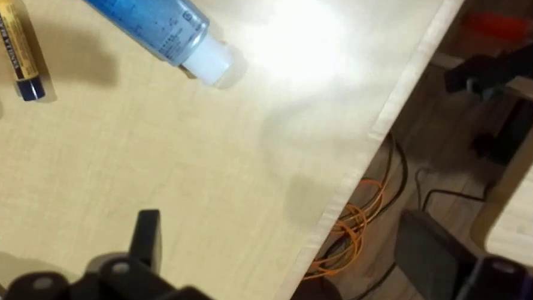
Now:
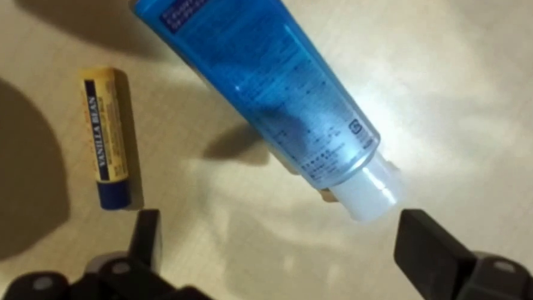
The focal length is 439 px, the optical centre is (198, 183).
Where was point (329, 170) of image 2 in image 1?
[176, 50]
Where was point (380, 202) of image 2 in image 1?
[219, 68]
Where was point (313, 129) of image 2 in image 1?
[158, 21]
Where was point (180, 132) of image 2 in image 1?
[71, 39]
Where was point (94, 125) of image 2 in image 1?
[5, 38]
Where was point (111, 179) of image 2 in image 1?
[25, 77]
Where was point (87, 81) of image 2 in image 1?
out of view
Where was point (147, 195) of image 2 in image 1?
[56, 87]
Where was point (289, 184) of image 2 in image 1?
[160, 69]
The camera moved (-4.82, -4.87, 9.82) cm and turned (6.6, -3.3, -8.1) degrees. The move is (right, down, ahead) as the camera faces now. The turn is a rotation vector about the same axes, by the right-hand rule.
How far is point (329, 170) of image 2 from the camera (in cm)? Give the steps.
Same point in image 1: (176, 50)
Lens distortion: small
With the camera's turn undone = (176, 50) rotated by (-6.6, 3.3, 8.1) degrees = (216, 103)
Disparity in x = 216 - 329 = -113 px
Pixels from centre = 216 - 198 = 18 px
Depth = (focal length * move right - pixels from centre * move ahead) / disparity = (439 * (-4.82) - 18 * 9.82) / (-113) = (-2115.98 - 176.76) / (-113) = -2292.74 / (-113) = 20.3 cm
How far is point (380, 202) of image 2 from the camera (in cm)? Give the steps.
Same point in image 1: (219, 68)
Lens distortion: small
With the camera's turn undone = (219, 68) rotated by (-6.6, 3.3, 8.1) degrees = (256, 126)
Disparity in x = 256 - 380 = -124 px
Pixels from centre = 256 - 198 = 58 px
Depth = (focal length * move right - pixels from centre * move ahead) / disparity = (439 * (-4.82) - 58 * 9.82) / (-124) = (-2115.98 - 569.56) / (-124) = -2685.54 / (-124) = 21.7 cm
